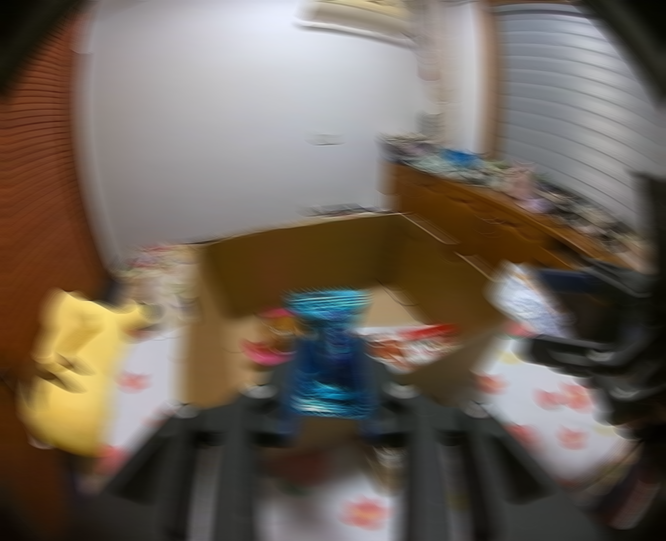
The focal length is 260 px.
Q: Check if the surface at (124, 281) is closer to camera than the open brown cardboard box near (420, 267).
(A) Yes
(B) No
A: B
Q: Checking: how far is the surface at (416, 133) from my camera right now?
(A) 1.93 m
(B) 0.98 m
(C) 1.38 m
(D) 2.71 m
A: A
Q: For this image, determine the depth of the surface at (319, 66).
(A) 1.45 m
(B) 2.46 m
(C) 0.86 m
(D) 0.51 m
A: A
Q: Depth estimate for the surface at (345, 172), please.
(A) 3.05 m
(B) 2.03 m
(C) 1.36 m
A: B
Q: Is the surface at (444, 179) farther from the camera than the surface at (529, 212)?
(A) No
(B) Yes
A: B
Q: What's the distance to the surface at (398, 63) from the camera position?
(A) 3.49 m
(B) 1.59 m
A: B
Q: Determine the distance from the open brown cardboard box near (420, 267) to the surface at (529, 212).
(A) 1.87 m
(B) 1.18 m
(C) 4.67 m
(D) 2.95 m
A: B
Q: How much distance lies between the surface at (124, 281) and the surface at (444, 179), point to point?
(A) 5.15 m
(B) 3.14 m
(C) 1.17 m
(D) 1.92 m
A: D
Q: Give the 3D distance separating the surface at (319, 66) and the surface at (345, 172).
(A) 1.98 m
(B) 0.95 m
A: B
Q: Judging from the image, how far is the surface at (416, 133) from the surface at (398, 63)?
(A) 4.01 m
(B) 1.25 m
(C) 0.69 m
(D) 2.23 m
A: C
